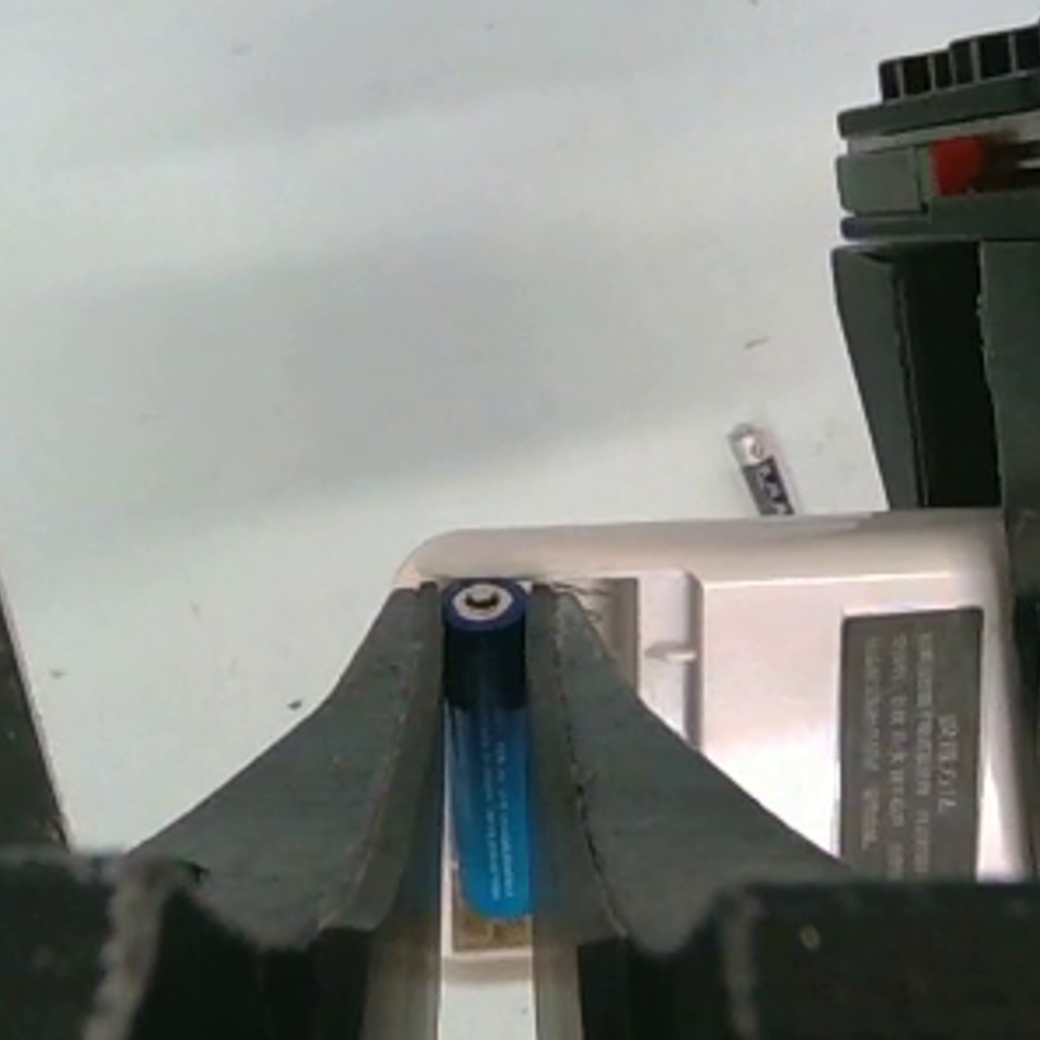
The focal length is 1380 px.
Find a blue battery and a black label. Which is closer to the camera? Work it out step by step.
Blue battery: at (484, 642), depth ≈ 13.4 cm
Black label: at (912, 667), depth ≈ 16.3 cm
Depths: 13.4 < 16.3
Closer to the camera: blue battery
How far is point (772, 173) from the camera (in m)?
0.444
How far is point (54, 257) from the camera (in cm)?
35.0
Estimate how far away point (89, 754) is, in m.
0.337
